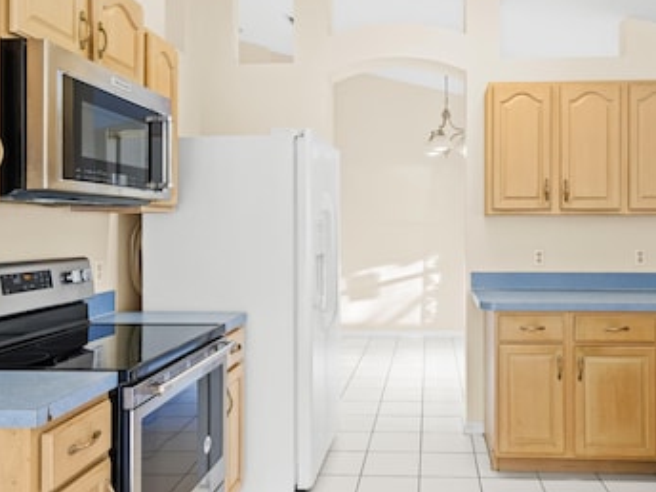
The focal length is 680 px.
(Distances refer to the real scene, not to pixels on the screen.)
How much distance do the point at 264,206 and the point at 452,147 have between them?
4124 millimetres

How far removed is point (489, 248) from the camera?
396 cm

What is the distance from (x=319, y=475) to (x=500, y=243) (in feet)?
5.36

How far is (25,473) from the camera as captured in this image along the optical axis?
1.60 metres

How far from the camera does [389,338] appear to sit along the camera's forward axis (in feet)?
23.9

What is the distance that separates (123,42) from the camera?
8.52ft

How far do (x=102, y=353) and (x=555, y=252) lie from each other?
2.65 m

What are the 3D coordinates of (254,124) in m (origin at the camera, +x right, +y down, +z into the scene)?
(-0.44, -0.75, 4.20)

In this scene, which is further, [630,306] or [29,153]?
[630,306]

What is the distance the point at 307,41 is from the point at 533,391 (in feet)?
7.96

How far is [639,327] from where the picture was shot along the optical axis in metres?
3.27

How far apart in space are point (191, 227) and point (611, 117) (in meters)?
2.27

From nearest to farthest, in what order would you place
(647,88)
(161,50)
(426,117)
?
1. (161,50)
2. (647,88)
3. (426,117)

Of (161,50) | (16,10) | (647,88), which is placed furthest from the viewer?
(647,88)

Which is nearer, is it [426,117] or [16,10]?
[16,10]

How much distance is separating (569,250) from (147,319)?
2363 mm

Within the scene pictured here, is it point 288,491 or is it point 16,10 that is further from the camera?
point 288,491

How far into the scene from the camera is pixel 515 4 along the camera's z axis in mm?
4015

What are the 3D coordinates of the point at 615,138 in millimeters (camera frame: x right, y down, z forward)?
(1563, -585, 3544)

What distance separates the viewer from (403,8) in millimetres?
4714

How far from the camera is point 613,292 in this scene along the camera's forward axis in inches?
147

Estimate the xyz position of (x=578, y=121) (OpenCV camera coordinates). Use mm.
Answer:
(1370, -681, 3566)

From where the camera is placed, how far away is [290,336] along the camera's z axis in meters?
3.15
